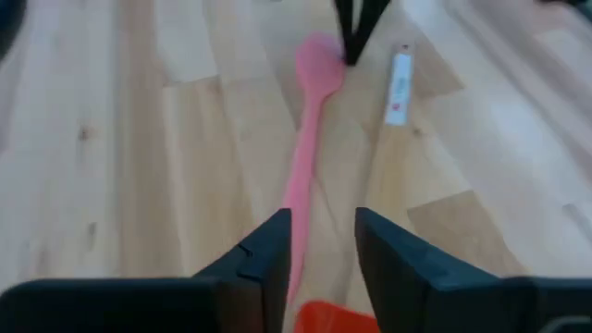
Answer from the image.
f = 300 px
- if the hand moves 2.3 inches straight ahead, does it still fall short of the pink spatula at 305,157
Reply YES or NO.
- YES.
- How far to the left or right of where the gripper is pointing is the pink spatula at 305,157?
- 0.2 inches to the left.
